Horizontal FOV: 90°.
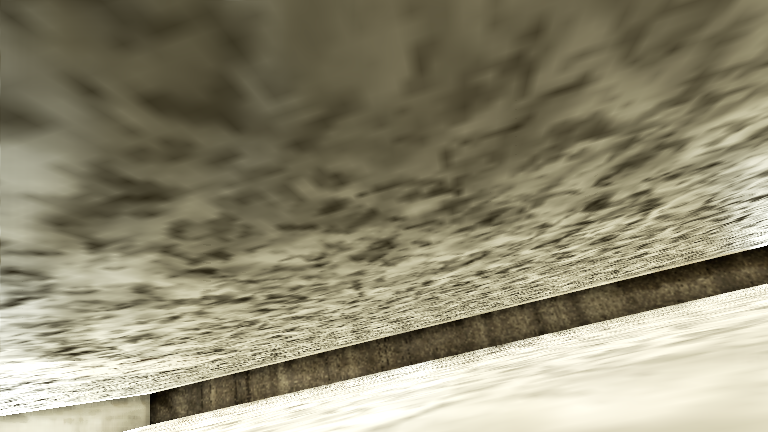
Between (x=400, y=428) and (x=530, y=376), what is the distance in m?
0.090

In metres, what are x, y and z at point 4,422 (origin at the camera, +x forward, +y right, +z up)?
(1.103, -1.091, -0.593)

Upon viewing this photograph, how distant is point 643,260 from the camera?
3.061 feet

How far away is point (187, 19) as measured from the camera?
108 millimetres

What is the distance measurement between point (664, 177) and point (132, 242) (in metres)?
0.421

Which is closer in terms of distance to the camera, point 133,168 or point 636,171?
point 133,168

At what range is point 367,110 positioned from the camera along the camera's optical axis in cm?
16.3

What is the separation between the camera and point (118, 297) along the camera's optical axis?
1.071 feet

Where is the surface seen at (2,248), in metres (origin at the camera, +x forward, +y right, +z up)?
(0.206, -0.205, -0.017)

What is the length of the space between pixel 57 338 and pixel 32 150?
0.381 meters

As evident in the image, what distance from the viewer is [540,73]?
0.165 m

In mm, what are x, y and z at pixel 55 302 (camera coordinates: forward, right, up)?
(304, -260, -69)

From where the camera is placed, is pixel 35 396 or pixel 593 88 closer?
pixel 593 88

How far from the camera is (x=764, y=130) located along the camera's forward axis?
0.942 feet

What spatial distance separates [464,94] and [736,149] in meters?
0.292

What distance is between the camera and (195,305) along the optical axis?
40.8 cm

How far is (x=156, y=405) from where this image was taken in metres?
1.594

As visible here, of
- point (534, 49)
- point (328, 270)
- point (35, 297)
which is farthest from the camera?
point (328, 270)

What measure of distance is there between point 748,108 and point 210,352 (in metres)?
0.879

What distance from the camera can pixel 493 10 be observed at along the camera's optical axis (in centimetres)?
12.8

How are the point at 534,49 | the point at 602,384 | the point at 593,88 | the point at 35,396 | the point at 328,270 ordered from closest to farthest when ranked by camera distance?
the point at 602,384 < the point at 534,49 < the point at 593,88 < the point at 328,270 < the point at 35,396

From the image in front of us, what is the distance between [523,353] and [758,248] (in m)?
1.468

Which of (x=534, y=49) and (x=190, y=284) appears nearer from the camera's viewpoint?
(x=534, y=49)
